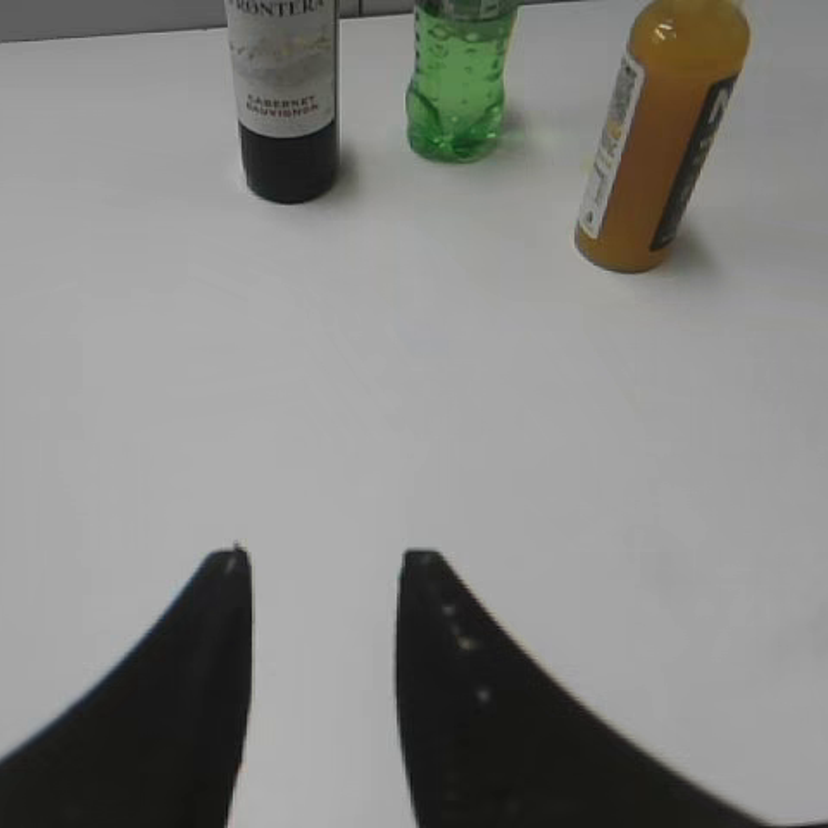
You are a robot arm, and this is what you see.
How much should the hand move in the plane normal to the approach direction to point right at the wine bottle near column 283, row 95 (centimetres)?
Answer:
Go 1.9 cm to the left and 6.0 cm up.
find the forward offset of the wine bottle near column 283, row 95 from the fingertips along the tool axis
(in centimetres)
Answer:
The wine bottle near column 283, row 95 is 41.6 cm ahead.
